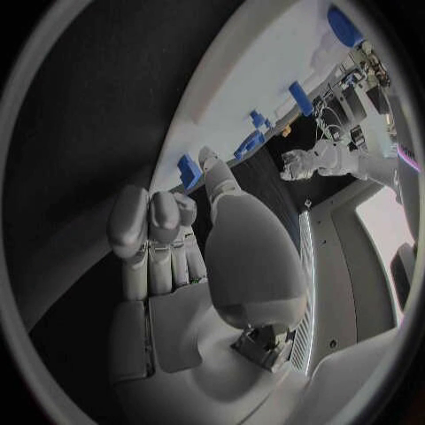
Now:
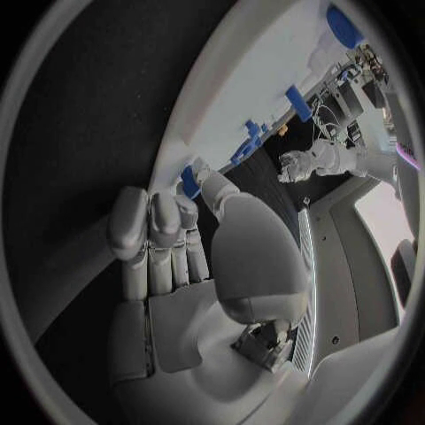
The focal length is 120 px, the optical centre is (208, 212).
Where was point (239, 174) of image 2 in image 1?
[240, 174]
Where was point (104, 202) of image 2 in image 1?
[110, 178]
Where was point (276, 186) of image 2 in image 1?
[278, 186]
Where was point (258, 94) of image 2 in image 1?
[264, 85]
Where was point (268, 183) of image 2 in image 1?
[269, 183]
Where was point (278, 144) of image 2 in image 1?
[281, 144]
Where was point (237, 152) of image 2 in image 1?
[241, 147]
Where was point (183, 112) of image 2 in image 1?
[194, 94]
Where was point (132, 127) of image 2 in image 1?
[146, 102]
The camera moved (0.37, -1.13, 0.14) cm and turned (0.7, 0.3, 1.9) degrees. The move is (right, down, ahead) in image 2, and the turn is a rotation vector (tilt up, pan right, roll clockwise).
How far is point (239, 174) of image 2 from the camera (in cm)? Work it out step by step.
Same point in image 1: (240, 174)
Lens distortion: too large to triangulate
Depth by eye: about 122.6 cm
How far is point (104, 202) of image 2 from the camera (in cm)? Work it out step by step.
Same point in image 1: (110, 178)
Lens distortion: too large to triangulate
Depth by eye: about 7.2 cm
